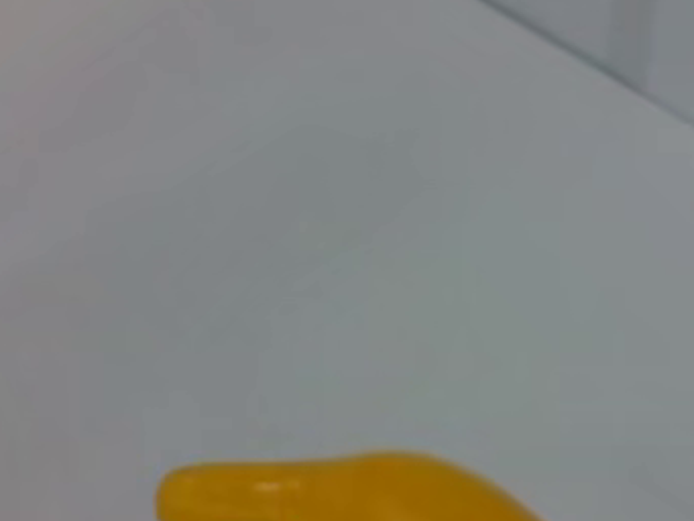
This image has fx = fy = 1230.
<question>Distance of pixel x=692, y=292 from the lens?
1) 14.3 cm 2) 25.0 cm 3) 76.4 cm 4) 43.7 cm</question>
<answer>4</answer>
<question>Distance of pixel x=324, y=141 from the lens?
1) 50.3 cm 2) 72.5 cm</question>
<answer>1</answer>
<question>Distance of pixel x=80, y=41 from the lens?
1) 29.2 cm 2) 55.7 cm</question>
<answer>2</answer>
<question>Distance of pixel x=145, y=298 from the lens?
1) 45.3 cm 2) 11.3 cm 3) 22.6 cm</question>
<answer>1</answer>
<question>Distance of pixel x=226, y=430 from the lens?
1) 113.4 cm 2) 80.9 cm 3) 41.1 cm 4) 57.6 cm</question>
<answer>3</answer>
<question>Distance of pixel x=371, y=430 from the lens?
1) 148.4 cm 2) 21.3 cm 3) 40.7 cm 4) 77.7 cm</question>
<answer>3</answer>
